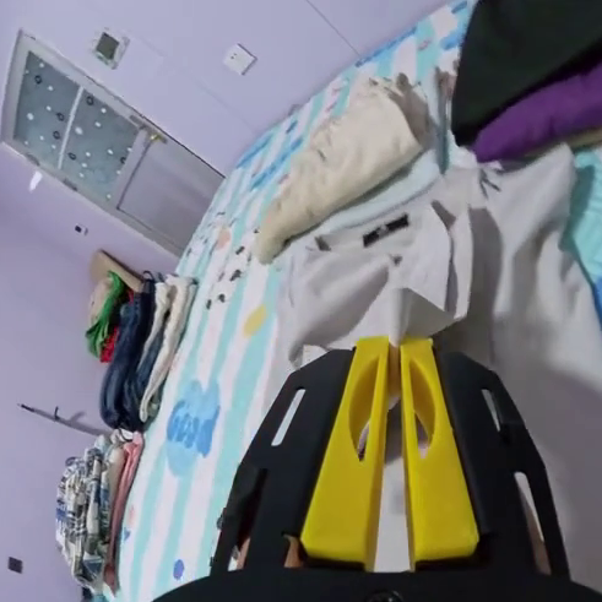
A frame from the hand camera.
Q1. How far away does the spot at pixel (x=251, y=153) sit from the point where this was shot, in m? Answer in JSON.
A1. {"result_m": 1.536}

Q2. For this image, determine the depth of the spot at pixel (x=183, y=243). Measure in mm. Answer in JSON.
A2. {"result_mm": 2487}

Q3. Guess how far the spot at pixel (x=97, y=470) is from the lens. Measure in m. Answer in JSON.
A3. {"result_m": 0.723}

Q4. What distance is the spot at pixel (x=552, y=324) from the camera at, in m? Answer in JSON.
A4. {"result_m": 0.188}

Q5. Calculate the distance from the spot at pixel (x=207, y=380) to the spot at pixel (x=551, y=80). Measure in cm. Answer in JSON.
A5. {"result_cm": 68.4}

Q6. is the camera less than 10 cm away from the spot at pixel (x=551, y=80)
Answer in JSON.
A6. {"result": false}

